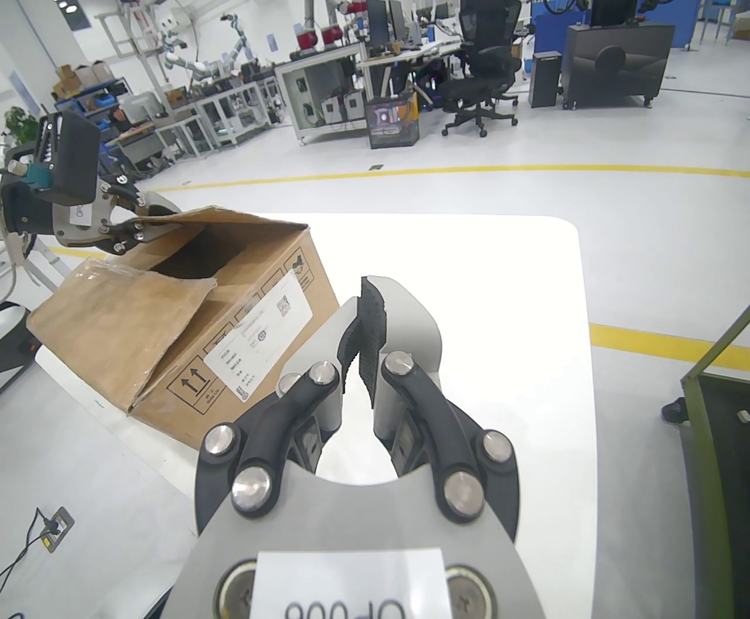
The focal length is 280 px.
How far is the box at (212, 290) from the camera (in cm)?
25.1
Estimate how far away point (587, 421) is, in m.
0.262
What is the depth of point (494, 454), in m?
0.066
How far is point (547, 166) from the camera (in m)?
1.877
